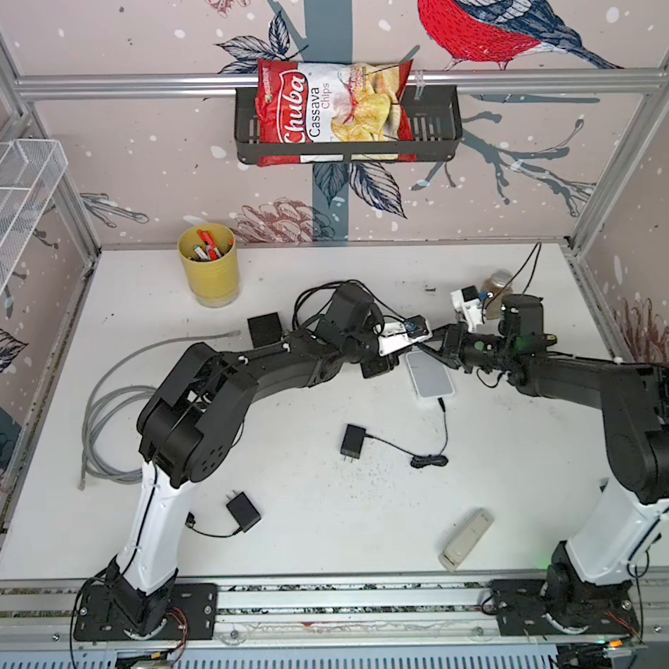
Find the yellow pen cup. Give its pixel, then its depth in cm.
(211, 262), 100.4 cm
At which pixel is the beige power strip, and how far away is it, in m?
(475, 527), 0.790 m
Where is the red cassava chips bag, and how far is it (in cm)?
(296, 101), 88.7 cm
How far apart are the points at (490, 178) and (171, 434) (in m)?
0.917
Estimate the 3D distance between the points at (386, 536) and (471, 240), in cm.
74.5
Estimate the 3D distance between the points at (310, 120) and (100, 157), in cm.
48.7
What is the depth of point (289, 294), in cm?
113.0
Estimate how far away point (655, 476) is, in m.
0.492
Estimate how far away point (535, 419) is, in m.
0.953
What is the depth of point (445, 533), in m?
0.816
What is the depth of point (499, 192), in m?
1.181
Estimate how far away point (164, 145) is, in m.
1.074
